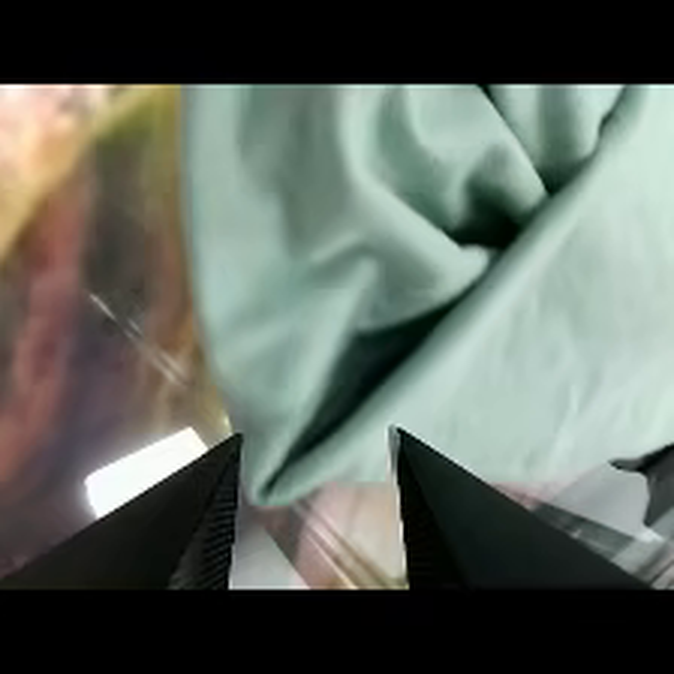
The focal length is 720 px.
the spot at (x=139, y=368) observed depth: 23.8 cm.
the spot at (x=660, y=299) observed depth: 37.6 cm.
the spot at (x=570, y=112) observed depth: 28.4 cm.
